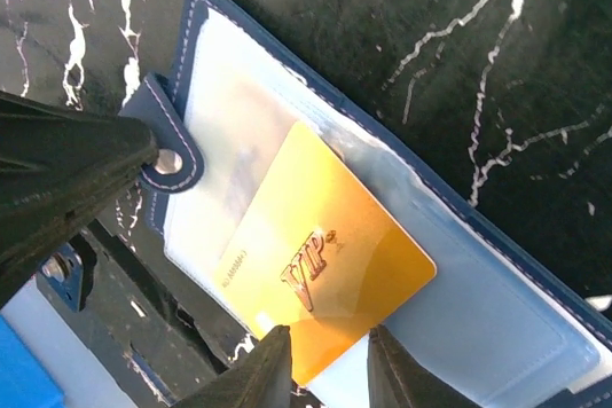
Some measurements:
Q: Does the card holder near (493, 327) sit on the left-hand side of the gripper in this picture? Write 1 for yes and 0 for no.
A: 0
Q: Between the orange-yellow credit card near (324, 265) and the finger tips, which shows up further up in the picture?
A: The orange-yellow credit card near (324, 265).
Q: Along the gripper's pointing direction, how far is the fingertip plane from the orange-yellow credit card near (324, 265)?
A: ~0.7in.
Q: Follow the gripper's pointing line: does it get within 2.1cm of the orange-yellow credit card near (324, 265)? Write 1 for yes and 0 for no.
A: 1
